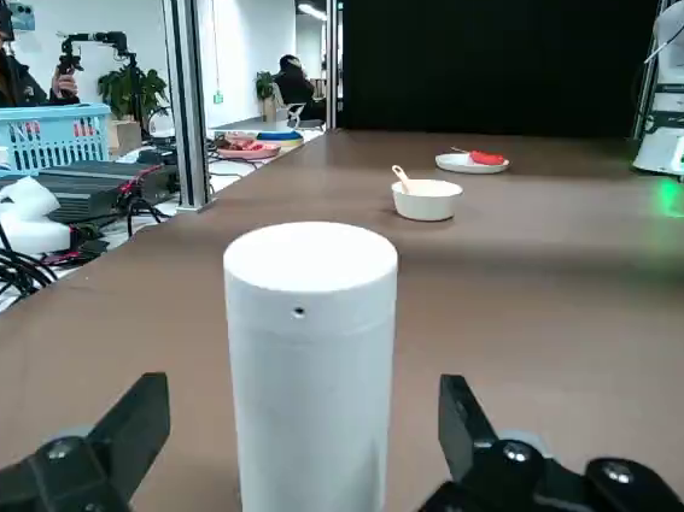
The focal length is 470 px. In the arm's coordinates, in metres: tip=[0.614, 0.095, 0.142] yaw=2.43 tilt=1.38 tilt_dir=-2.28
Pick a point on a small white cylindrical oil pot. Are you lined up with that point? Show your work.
Small white cylindrical oil pot: at (311, 369)
Going straight down, the gripper lands at: (306, 381)
Offset right in the picture ≈ 0.003 m
Offset up in the picture ≈ -0.012 m (measured parallel to the ground, though from here the point appears above the landing spot)
Picture right, in the arm's axes = (cos(yaw), sin(yaw)) = (cos(2.43), sin(2.43)) = (-0.757, 0.653)
Picture up, in the arm's axes = (-sin(yaw), cos(yaw)) = (-0.653, -0.757)
Move = offset right × picture right + offset up × picture up = 0.003 × (-0.757, 0.653) + (-0.012) × (-0.653, -0.757) = (0.006, 0.011) m
New position = tip + move = (0.614, 0.095) + (0.006, 0.011) = (0.620, 0.106) m
Length of the move = √(0.006² + 0.011²) = 0.013 m
Lined up (within 0.02 m)? 0.013 < 0.02, so yes
